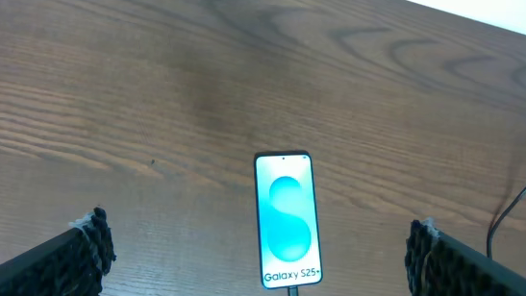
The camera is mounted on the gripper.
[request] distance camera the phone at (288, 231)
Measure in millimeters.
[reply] 381 mm
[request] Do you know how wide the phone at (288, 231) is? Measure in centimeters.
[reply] 7.5 cm
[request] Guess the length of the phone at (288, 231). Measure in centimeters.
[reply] 16.1 cm
